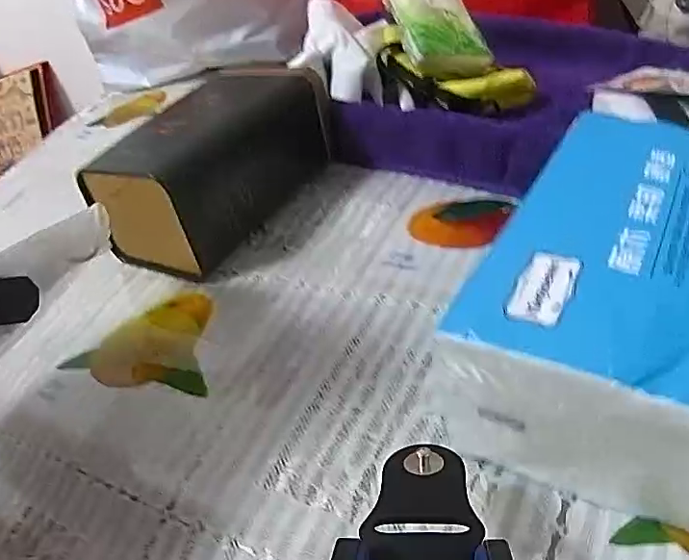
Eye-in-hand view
<question>From the blue tissue pack at x=620, y=310, how far is the spot at x=402, y=52?</question>
<answer>28.1 cm</answer>
<question>From the spot at x=506, y=31, how far is the spot at x=288, y=389?</question>
<answer>36.2 cm</answer>
<question>From the spot at x=462, y=27, how far is the spot at x=501, y=500?</question>
<answer>30.7 cm</answer>
<question>From the spot at x=401, y=171, how far is the spot at x=409, y=148?</question>
<answer>1.6 cm</answer>
<question>Give me the range from the camera to the blue tissue pack at x=620, y=310.</question>
<answer>14.4 cm</answer>
